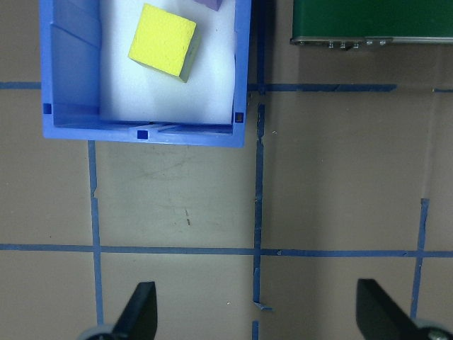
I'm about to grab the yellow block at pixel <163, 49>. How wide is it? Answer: about 0.060 meters
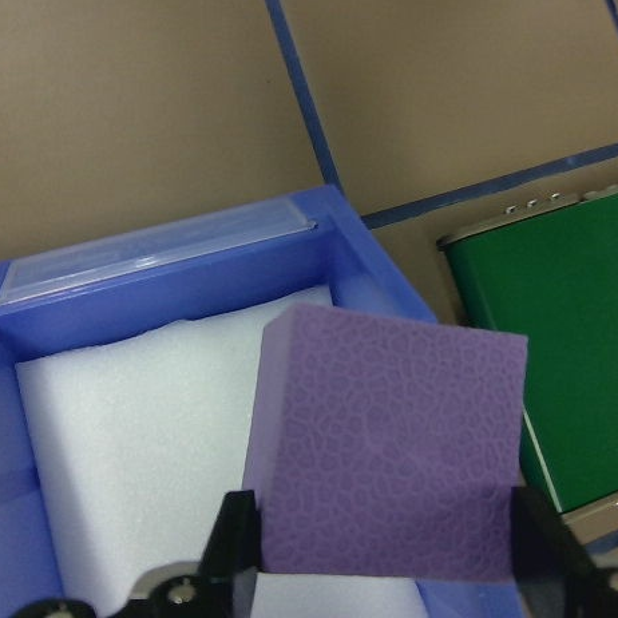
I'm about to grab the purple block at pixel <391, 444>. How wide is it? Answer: about 0.066 meters
